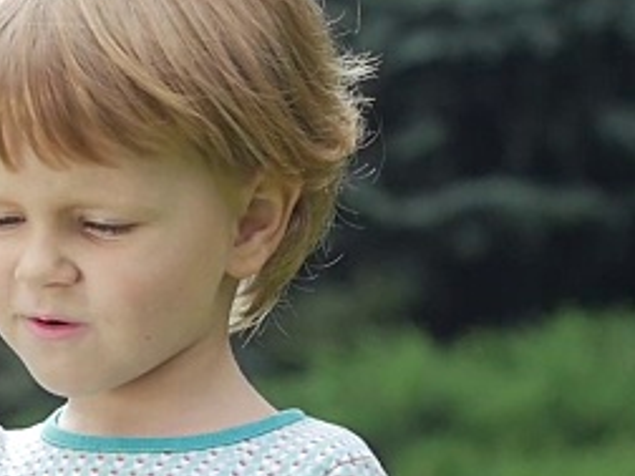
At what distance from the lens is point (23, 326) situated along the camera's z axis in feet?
5.80

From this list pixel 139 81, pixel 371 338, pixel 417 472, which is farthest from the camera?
pixel 371 338

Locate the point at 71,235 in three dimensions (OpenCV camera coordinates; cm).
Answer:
(-18, 0, 175)

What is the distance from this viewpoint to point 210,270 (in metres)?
1.81

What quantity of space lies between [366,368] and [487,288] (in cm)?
174

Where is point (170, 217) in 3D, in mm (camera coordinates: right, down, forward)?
(-111, -15, 1760)

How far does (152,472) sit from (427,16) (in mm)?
5034

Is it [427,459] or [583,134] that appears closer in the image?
[427,459]

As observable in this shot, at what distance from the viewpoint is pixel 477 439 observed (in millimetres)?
5137

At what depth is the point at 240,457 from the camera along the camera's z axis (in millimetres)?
1811

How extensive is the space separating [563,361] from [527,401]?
42cm

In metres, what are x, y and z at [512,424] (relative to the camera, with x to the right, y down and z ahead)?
(0.43, 0.41, 5.15)

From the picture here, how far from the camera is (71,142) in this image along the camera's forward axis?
1.72m

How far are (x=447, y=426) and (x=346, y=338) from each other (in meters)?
1.48

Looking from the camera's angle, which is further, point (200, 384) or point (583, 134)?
point (583, 134)

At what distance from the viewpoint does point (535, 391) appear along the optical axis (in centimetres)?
529

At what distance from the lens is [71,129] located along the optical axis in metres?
1.72

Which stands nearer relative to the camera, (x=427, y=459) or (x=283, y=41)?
(x=283, y=41)

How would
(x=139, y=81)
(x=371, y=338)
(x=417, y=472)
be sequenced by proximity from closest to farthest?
(x=139, y=81) < (x=417, y=472) < (x=371, y=338)

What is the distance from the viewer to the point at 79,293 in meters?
1.75

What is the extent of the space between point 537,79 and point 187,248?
5194 mm

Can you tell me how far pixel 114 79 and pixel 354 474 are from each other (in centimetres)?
35

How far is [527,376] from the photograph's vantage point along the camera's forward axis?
548cm
